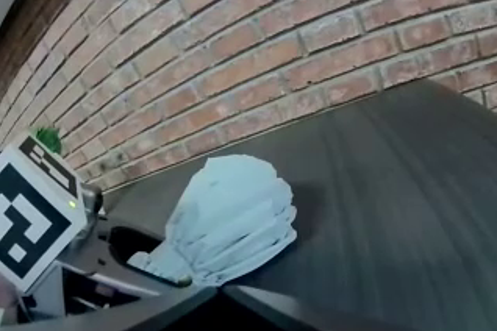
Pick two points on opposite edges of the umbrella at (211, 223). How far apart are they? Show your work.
Actual span ≈ 10.4 cm
Endpoints: (179, 198), (265, 264)
Span in the image = √((265 − 179)² + (264 − 198)²) = 108 px
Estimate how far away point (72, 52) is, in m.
0.556
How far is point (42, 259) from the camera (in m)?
0.121
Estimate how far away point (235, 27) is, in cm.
44.0
